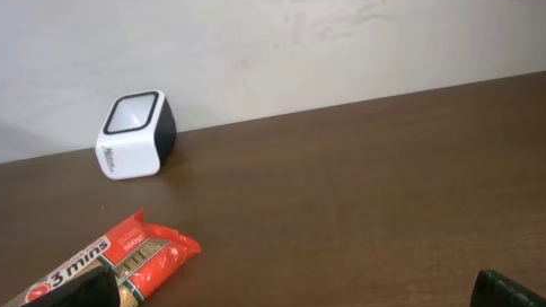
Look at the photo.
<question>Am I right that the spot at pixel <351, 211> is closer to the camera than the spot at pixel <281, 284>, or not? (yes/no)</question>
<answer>No</answer>
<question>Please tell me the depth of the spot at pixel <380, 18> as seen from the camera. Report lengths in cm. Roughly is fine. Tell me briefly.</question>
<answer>The spot at pixel <380, 18> appears at a camera distance of 55 centimeters.</answer>
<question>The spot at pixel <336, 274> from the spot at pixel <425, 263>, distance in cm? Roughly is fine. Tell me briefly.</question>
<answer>distance from the spot at pixel <336, 274> to the spot at pixel <425, 263> is roughly 7 centimeters</answer>
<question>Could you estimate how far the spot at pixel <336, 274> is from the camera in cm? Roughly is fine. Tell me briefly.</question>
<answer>The camera sees the spot at pixel <336, 274> at a depth of 31 centimeters.</answer>
